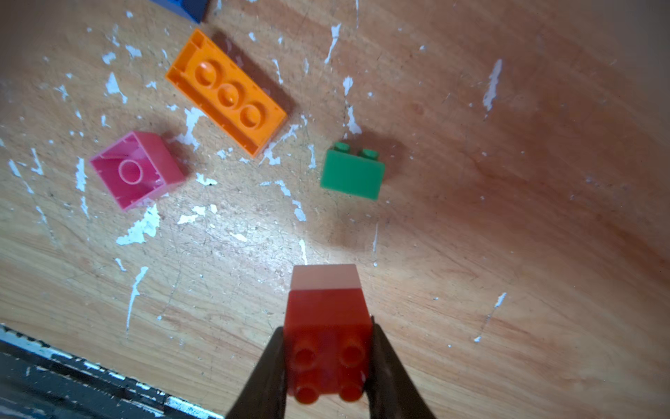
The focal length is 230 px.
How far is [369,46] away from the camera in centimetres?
14.3

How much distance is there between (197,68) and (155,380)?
0.712 ft

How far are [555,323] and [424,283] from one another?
0.108 meters

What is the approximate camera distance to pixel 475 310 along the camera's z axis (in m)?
0.176

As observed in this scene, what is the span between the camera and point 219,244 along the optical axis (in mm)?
164

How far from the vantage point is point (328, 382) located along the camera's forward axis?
3.28 inches

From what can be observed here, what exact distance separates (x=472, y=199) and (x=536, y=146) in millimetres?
51

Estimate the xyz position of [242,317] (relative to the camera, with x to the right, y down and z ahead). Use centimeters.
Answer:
(-6.4, 7.9, 17.5)

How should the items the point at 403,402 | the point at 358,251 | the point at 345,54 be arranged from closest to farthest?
the point at 403,402
the point at 345,54
the point at 358,251

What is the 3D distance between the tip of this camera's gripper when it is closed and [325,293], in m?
0.016

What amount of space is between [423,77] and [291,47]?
0.083 m

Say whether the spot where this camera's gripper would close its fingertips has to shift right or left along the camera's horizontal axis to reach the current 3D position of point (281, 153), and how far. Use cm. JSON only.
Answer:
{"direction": "left", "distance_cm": 3.1}

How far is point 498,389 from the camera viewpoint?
0.189 m

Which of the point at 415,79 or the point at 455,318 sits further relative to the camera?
the point at 455,318

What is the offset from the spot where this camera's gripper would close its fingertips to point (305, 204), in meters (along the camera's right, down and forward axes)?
(-0.016, -0.050, 0.065)

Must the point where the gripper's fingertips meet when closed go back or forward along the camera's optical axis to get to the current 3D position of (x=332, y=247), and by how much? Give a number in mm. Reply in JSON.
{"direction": "forward", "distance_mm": 70}

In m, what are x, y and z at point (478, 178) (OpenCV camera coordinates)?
(0.102, -0.016, 0.158)

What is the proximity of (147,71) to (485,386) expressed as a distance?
0.323 m

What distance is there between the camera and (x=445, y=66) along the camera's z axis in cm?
14.6

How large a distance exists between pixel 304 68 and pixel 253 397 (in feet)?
0.495

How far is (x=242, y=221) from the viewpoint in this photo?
162 millimetres

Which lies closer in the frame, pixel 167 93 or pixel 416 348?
pixel 167 93

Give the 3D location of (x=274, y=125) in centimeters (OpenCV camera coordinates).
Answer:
(-3.2, -4.4, 14.1)

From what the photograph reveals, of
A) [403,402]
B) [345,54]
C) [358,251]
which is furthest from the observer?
[358,251]

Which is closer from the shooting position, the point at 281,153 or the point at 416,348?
the point at 281,153

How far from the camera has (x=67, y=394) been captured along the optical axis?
18.8cm

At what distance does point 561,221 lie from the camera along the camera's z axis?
16.4 cm
